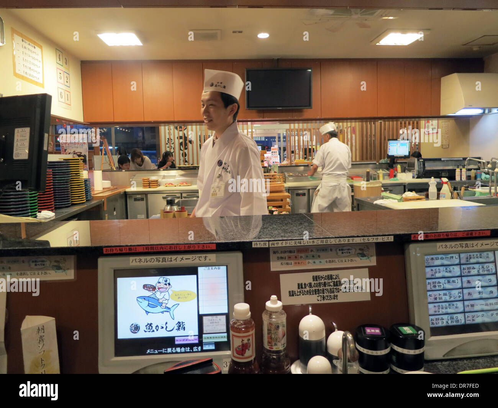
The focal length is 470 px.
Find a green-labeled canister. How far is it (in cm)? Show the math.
Pixel: (407, 347)
Endpoints: (405, 323), (408, 371)
Size in pixels = √((408 - 405)² + (371 - 323)²) = 48 px
Real size ≈ 12.3 cm
Depth = focal length × real size / size in pixels = 470 × 12.3 / 48 = 120.4 cm
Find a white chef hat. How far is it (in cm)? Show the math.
Pixel: (223, 82)
Endpoints: (204, 77), (242, 88)
Size in pixels = √((242 - 204)² + (88 - 77)²) = 40 px
Real size ≈ 23.2 cm
Depth = focal length × real size / size in pixels = 470 × 23.2 / 40 = 272.6 cm
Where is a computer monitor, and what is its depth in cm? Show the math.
Pixel: (166, 308)
Endpoints: (99, 333), (242, 280)
Size in pixels = √((242 - 99)² + (333 - 280)²) = 153 px
Real size ≈ 41.7 cm
Depth = focal length × real size / size in pixels = 470 × 41.7 / 153 = 128.1 cm
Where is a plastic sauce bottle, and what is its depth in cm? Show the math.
Pixel: (275, 339)
Endpoints: (274, 295), (275, 373)
Size in pixels = √((275 - 274)² + (373 - 295)²) = 78 px
Real size ≈ 20.6 cm
Depth = focal length × real size / size in pixels = 470 × 20.6 / 78 = 124.1 cm
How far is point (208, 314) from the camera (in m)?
1.301
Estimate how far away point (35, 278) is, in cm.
132.2
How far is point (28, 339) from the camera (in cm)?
127.2
